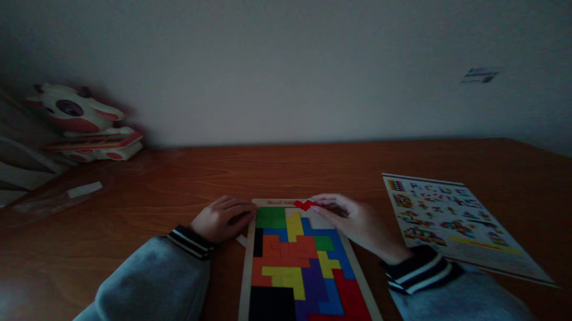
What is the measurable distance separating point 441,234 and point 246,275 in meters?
0.351

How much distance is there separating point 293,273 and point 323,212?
131 millimetres

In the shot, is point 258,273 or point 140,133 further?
point 140,133

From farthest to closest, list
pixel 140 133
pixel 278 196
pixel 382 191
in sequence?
pixel 140 133, pixel 382 191, pixel 278 196

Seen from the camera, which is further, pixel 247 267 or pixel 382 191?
pixel 382 191

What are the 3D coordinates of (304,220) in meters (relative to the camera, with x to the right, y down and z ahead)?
(0.035, 0.158, 0.327)

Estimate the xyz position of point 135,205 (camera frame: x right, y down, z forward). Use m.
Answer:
(-0.374, 0.148, 0.336)

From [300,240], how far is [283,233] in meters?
0.032

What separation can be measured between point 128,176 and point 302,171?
532mm

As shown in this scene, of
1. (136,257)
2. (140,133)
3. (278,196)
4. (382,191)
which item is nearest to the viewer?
(136,257)

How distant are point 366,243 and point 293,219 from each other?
0.126m

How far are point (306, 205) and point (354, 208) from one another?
3.29 inches

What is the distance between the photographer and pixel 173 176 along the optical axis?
0.427 meters

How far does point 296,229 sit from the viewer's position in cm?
30.8

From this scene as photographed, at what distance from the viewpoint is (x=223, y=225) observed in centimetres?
25.4

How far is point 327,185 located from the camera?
1.388 feet

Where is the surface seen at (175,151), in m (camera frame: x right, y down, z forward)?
(-0.408, -0.042, 0.535)

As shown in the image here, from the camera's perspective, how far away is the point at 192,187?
393 mm

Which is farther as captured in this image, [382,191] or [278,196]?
[382,191]

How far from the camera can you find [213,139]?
1.813ft

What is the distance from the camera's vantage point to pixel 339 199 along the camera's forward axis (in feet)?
0.991

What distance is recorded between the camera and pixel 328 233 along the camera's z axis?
1.005 feet

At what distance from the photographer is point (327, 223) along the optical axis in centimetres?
32.2
